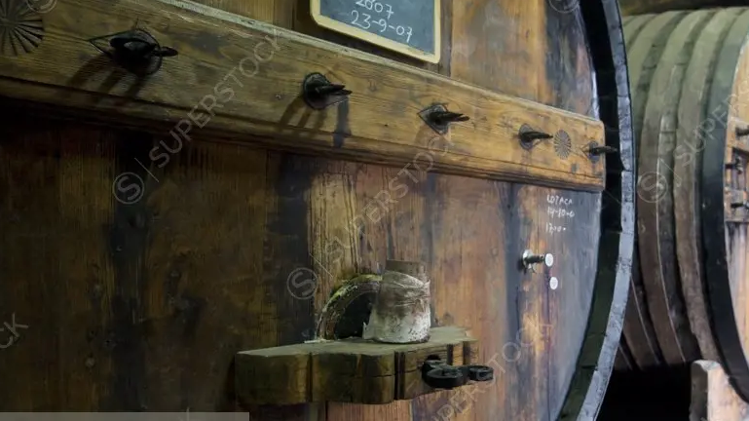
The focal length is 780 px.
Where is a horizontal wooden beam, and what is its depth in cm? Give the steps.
Location: (344, 370)
Edges: (235, 383), (469, 355)
Size in pixels = √((469 − 235)² + (383 − 355)²) = 236 px
Real size ≈ 38.3 cm
Distance = focal length × real size ÷ size in pixels = 780 × 38.3 ÷ 236 = 126.6 cm
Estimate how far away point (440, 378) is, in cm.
125.8
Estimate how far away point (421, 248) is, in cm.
153.2
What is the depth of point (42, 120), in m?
1.074
